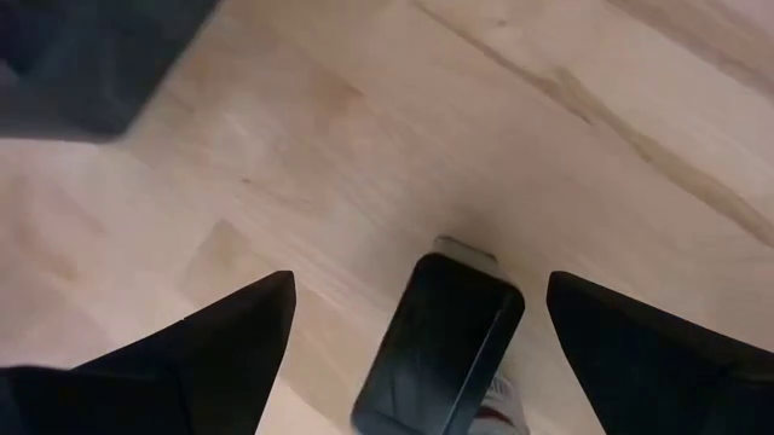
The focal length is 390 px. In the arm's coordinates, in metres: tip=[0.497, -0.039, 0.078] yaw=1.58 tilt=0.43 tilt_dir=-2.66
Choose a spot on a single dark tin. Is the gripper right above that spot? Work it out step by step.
Single dark tin: pixel (442, 344)
Going straight down, the gripper lands at: (426, 289)
Error right in the picture: about 0.005 m
Error up in the picture: about -0.015 m
Picture right, in the arm's axes = (cos(yaw), sin(yaw)) = (cos(1.58), sin(1.58)) = (-0.009, 1.000)
Picture up, in the arm's axes = (-sin(yaw), cos(yaw)) = (-1.000, -0.009)
Move = error right * picture right + error up * picture up = 0.005 * (-0.009, 1.000) + (-0.015) * (-1.000, -0.009) = (0.015, 0.005) m
Goal = tip + move = (0.497, -0.039) + (0.015, 0.005) = (0.512, -0.034) m
Distance to move = sqrt(0.015^2 + 0.005^2) = 0.016 m
Lined up (within 0.02 m)? 0.016 < 0.02, so yes
